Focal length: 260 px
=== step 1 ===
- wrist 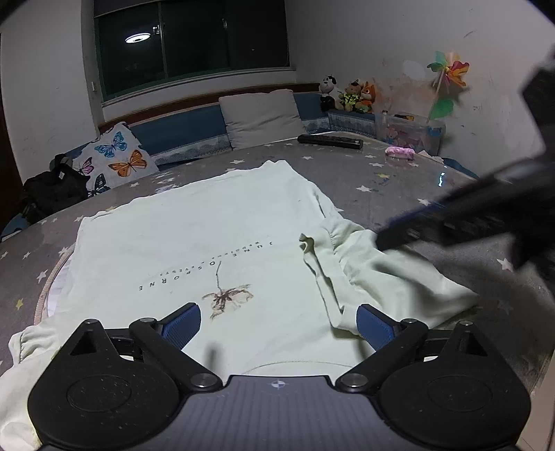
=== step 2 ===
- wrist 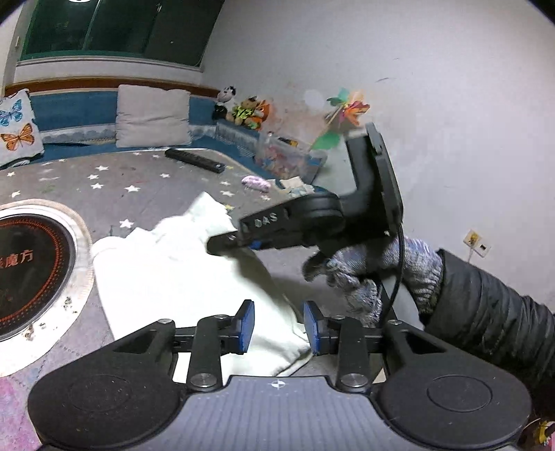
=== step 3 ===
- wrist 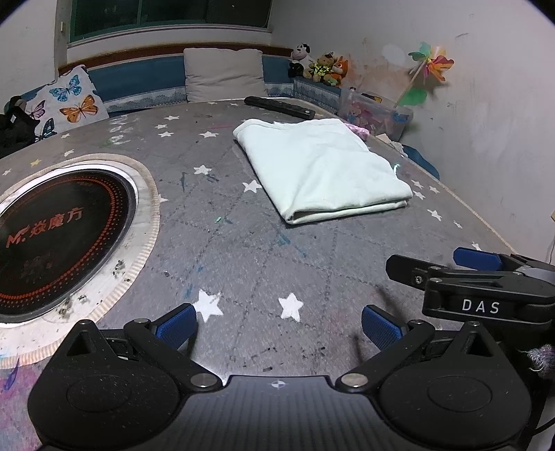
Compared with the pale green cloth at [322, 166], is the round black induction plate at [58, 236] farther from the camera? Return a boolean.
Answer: False
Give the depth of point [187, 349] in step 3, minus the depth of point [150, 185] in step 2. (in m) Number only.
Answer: -0.301
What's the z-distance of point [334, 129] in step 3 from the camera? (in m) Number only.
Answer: 0.378
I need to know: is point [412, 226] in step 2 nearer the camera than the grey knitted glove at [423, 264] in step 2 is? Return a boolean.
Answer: False
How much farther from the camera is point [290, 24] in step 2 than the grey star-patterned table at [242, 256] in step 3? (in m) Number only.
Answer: 1.373
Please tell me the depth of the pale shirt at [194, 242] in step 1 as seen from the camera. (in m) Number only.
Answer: 0.292
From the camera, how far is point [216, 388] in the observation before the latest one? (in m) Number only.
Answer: 0.057
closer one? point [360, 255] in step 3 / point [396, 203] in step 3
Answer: point [360, 255] in step 3
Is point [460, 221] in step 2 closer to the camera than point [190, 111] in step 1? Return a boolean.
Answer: True
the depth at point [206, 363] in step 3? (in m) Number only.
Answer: 0.140
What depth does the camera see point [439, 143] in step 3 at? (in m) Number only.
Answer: 1.255
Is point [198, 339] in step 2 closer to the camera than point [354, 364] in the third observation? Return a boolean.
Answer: True
